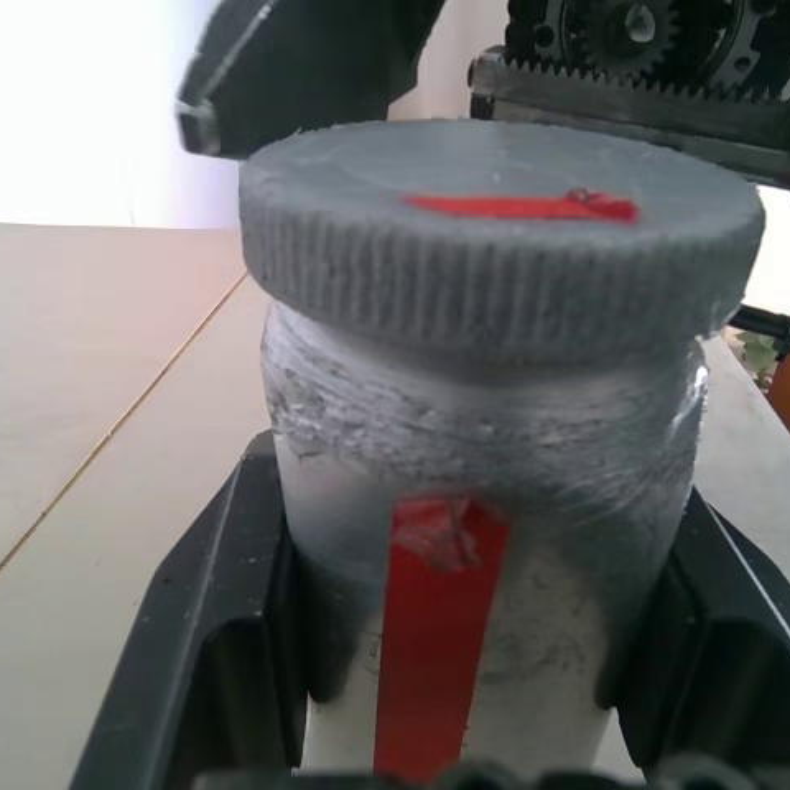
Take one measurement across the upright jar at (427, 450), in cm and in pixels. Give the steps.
Physical size ≈ 3.9 cm
Opposite edges: (279, 457), (696, 438)
Apparent size = √((696 − 279)² + (457 − 438)²) = 417 px
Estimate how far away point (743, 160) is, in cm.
9.6
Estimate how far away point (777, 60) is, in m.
0.093
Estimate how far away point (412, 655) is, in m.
0.061
